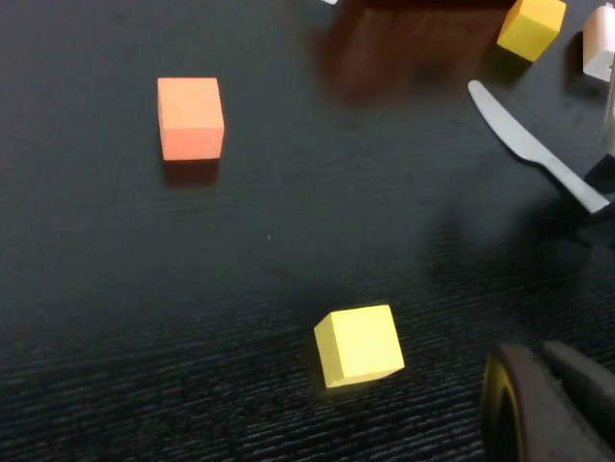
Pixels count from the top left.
How far into the scene is pixel (151, 168), counting from the camera? Report lengths in cm. Its depth is about 38 cm.
How far back from the lens is pixel (280, 399)? Report lengths in cm. Its depth is about 33 cm.
Depth reading at pixel (227, 226)? Report lengths in cm. It's 37 cm away.
What's the distance from my viewpoint to pixel (211, 152)? Report lengths in cm. The camera is 38 cm from pixel (211, 152).
If I'm looking through this camera, how far away is pixel (504, 31)? Report lengths in cm. I'd say 48 cm.
